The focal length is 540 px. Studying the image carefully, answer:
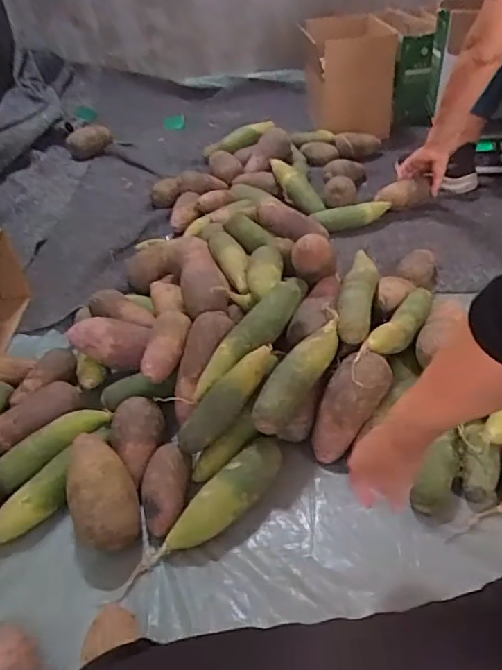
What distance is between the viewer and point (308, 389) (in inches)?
29.43

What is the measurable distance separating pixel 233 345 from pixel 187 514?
0.241 m

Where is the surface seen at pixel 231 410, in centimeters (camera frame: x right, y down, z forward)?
(-2.6, 10.1, 71.8)

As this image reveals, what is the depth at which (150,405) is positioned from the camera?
79.4cm

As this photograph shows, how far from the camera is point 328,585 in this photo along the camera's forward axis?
2.098ft

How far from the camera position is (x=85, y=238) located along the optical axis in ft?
4.337

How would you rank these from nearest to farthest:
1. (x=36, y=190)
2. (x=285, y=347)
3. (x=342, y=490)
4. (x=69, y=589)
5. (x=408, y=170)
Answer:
(x=69, y=589)
(x=342, y=490)
(x=285, y=347)
(x=408, y=170)
(x=36, y=190)

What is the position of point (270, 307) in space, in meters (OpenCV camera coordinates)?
(0.028, -0.040, 0.788)

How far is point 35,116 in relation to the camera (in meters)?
1.827

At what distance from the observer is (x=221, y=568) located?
663 mm

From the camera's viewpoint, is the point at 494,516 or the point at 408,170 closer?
the point at 494,516

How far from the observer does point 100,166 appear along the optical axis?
5.569 feet

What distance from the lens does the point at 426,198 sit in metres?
1.282

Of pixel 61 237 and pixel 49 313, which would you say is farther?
pixel 61 237

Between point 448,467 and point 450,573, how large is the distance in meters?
0.146

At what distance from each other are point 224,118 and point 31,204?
30.18 inches

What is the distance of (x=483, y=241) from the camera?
1125 mm

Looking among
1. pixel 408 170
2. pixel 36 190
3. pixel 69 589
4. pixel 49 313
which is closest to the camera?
pixel 69 589

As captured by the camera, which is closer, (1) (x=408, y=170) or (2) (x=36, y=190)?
(1) (x=408, y=170)

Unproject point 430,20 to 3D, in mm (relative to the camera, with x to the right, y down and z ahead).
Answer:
(660, -1158, 1973)

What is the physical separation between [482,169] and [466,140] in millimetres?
161

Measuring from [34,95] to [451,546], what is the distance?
207.8cm

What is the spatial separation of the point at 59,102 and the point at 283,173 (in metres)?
1.309
